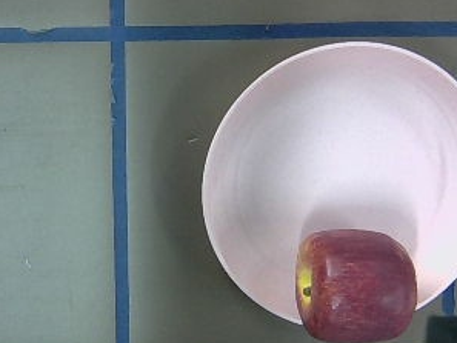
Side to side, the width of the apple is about 74 millimeters.
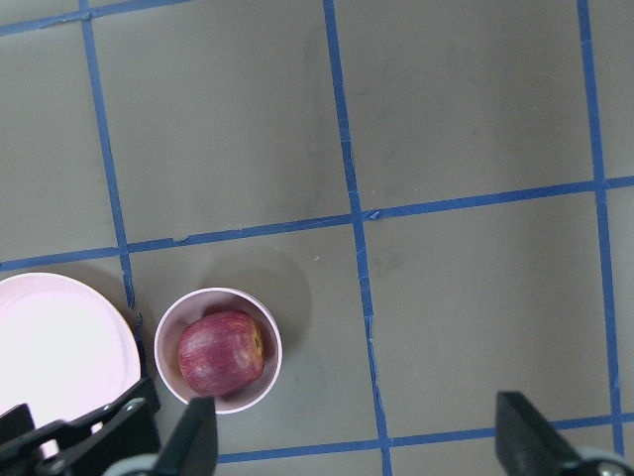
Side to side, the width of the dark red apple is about 75 millimeters.
